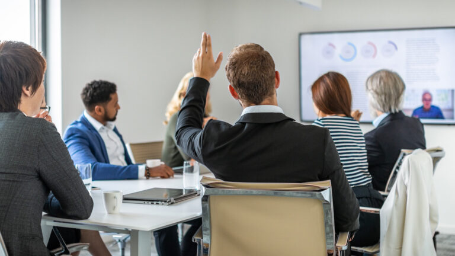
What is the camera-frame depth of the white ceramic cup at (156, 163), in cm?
276.6
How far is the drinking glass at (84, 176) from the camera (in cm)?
208.8
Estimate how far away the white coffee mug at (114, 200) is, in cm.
178.4
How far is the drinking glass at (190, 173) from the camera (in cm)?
233.4
